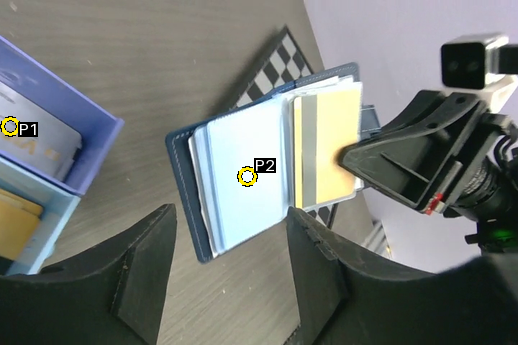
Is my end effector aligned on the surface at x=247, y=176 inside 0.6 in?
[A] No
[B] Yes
A
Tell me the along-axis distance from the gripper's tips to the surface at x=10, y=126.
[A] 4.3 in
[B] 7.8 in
A
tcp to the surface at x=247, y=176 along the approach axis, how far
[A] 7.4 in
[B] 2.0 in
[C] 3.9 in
B
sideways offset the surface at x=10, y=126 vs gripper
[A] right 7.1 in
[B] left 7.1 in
B
